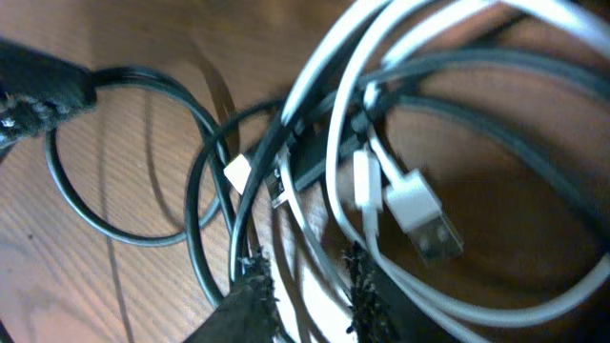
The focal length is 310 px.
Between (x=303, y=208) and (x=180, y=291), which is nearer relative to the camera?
(x=303, y=208)

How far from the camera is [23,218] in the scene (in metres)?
0.216

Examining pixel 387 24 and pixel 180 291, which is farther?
pixel 180 291

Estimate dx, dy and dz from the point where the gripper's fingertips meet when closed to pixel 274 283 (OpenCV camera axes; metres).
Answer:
(-0.011, 0.010, 0.028)

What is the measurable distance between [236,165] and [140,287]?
0.093 m

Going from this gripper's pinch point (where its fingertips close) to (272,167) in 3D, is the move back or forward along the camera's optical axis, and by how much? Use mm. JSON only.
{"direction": "forward", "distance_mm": 18}

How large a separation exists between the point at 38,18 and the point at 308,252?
0.812ft

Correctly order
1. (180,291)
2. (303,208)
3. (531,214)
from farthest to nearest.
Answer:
(180,291)
(303,208)
(531,214)

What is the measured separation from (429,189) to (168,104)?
4.96 inches

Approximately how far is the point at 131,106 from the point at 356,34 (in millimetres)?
128

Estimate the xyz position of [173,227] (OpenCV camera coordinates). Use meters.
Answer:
(-0.062, 0.028, 0.149)

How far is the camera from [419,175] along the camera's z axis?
98 millimetres

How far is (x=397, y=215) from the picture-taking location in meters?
0.100

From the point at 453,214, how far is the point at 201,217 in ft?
0.334

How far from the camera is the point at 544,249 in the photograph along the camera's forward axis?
85 mm

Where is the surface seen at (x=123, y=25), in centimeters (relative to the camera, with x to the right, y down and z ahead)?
(-9.9, -8.0, 17.0)

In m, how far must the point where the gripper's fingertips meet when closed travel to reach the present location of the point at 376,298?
0.031

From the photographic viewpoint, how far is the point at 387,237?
0.340 feet

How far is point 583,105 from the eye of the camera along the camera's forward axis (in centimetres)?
8.2

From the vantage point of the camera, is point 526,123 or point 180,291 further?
point 180,291

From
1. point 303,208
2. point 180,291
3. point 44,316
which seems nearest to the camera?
point 303,208

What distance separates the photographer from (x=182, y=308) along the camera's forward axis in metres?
0.145

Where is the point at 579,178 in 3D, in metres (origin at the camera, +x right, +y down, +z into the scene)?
(0.074, 0.002, 0.082)

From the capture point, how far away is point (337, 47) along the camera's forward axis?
10.1 centimetres

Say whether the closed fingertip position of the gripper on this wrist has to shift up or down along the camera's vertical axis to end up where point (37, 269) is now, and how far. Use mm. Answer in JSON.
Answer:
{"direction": "down", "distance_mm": 32}

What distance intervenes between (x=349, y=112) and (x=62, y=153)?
19.2cm

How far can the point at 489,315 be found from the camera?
0.088m
